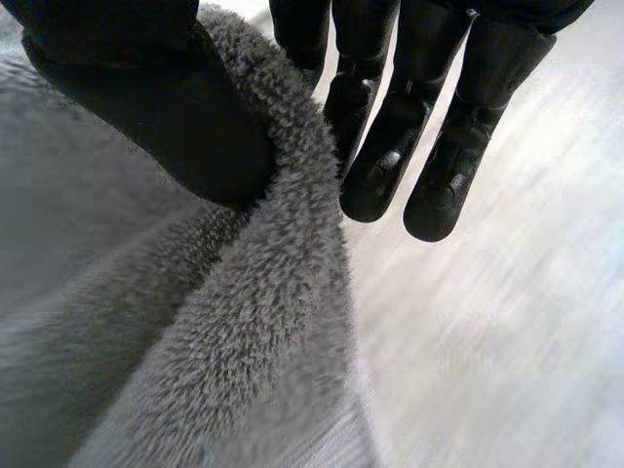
Tell me the distance from the viewpoint to pixel (497, 278). Round it.
58 cm.

Measure how far pixel (544, 302) and pixel (497, 278) are from each other. Round it.
7 cm.

what is distance between pixel (379, 289) and pixel (401, 316)
Round it.
5 cm.

what's the real distance pixel (509, 274) to pixel (466, 293)
Round it.
7 cm.

